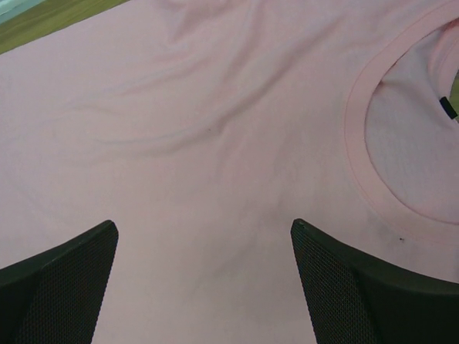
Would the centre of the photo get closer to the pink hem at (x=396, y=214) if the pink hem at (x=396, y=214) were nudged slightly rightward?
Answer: No.
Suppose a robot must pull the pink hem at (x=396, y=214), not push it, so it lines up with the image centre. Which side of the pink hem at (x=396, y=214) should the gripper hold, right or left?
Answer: Left.
